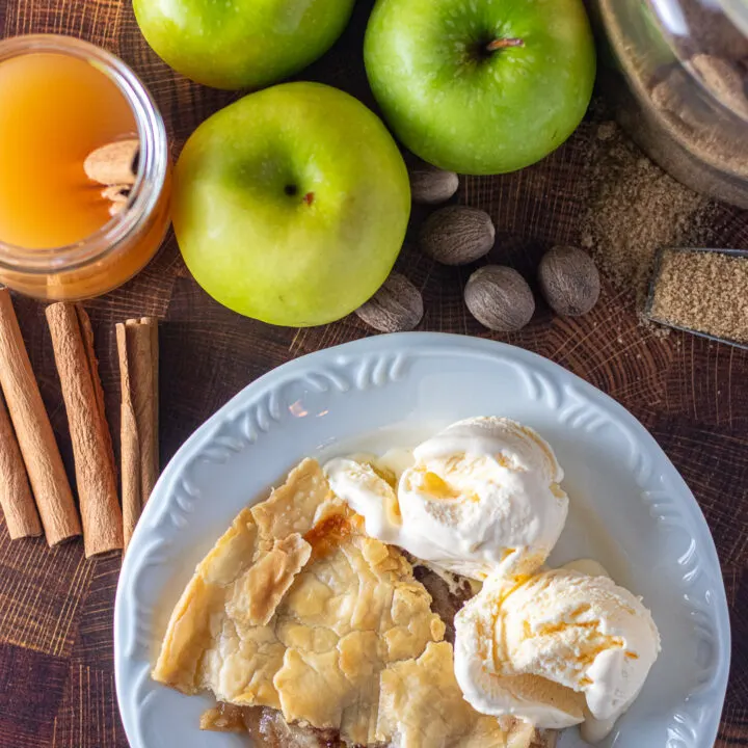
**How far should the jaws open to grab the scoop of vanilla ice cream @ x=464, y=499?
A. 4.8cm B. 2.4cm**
A

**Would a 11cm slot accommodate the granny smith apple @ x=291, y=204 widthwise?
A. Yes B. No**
A

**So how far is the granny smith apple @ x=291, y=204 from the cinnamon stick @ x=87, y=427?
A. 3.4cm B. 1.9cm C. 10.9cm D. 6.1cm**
C

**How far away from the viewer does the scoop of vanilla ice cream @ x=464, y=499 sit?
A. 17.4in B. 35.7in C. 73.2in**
A

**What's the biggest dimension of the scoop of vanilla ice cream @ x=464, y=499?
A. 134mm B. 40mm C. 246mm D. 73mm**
D

